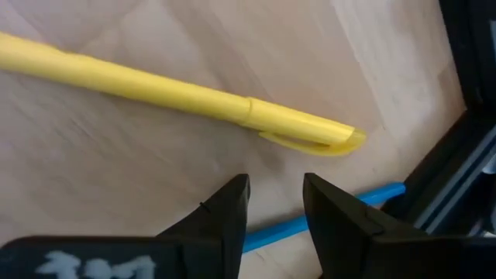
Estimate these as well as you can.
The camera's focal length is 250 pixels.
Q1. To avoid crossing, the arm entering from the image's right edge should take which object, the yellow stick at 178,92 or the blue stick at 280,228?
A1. the blue stick

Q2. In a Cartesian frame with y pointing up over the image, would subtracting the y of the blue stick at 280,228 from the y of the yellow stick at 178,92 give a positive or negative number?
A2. positive

